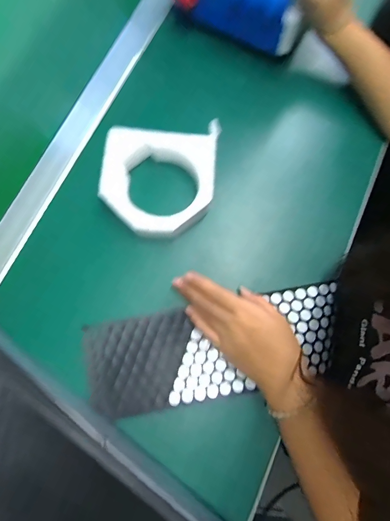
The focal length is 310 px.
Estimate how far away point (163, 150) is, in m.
0.346
